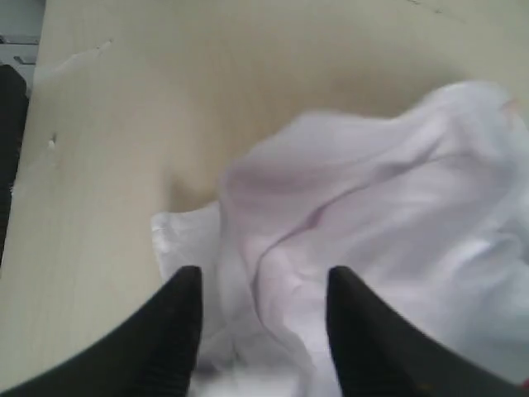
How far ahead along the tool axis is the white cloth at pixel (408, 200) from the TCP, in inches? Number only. 4.4
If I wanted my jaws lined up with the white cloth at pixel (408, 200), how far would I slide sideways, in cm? 8.4 to the right
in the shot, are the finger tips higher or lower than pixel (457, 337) higher
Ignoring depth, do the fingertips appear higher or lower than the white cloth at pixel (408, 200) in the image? lower
